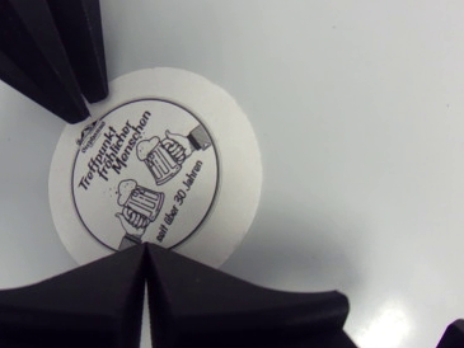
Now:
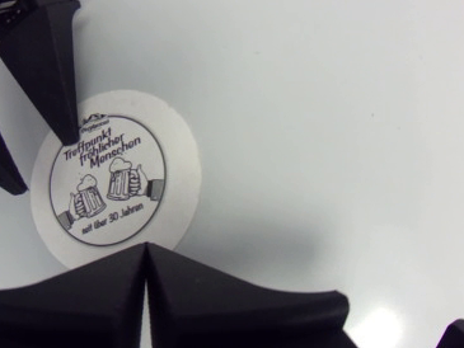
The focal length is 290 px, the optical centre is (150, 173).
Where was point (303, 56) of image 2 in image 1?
[362, 36]
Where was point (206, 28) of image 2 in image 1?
out of view
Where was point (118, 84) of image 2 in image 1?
[155, 57]
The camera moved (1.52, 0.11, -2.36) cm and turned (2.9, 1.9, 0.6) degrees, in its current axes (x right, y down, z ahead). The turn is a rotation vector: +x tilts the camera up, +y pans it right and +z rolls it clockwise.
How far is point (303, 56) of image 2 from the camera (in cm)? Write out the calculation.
In image 1: (362, 36)
Lens distortion: too large to triangulate
Depth by eye: about 12.5 cm
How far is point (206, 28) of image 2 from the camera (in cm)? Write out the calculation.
In image 1: out of view, so can't triangulate
Depth by eye: about 14.8 cm
